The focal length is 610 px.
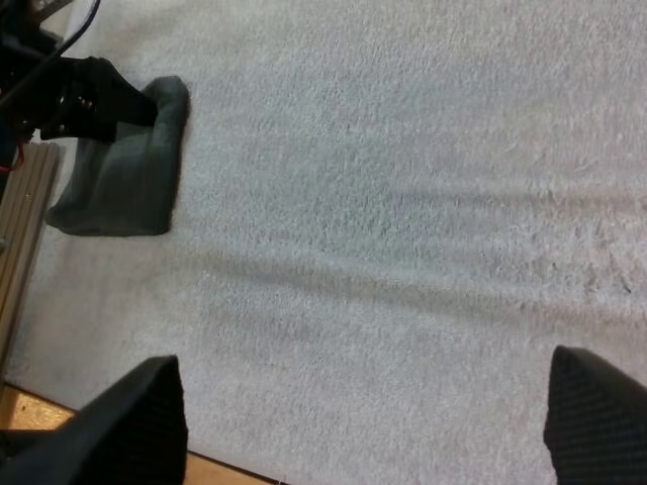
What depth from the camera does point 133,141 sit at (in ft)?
1.823

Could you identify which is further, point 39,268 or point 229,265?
point 39,268

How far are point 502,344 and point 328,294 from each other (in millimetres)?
122

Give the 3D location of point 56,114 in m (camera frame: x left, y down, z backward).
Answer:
(0.223, -0.112, -0.504)

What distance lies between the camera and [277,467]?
1.316 feet

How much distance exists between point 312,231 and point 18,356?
338mm

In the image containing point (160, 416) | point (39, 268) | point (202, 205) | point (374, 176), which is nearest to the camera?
point (160, 416)

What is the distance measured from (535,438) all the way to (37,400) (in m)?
0.436

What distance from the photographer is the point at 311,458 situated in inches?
15.33

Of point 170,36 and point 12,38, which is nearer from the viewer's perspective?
point 12,38

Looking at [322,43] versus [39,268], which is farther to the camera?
[39,268]

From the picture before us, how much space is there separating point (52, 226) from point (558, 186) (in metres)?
0.484

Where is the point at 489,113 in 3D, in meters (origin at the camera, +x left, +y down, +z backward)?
(-0.098, -0.086, -0.383)

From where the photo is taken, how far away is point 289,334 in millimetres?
422

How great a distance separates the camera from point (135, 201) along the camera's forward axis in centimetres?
53.2

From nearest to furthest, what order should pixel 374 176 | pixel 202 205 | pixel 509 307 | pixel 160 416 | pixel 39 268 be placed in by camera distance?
pixel 160 416 < pixel 509 307 < pixel 374 176 < pixel 202 205 < pixel 39 268

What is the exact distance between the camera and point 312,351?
1.341 ft

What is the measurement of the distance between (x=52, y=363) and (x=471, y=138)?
414 millimetres

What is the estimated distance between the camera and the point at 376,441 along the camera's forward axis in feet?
1.209

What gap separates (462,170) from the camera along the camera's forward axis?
0.383 meters

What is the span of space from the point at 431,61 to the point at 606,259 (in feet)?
0.584

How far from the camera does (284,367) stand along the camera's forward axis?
0.418 meters

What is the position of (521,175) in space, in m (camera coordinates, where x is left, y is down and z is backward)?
(-0.111, -0.045, -0.362)
